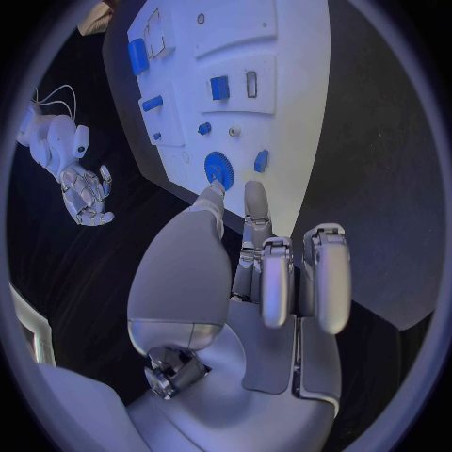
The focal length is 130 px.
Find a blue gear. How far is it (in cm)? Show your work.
Pixel: (218, 169)
Edge pixels: (205, 157), (231, 183)
Span in the image = √((231 - 205)² + (183 - 157)²) = 37 px
Physical span ≈ 5.9 cm
Distance = focal length · physical span / span in the image = 130 · 5.9 / 37 = 20.7 cm
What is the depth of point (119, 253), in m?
0.643
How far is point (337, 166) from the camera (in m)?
0.106
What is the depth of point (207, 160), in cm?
20.8
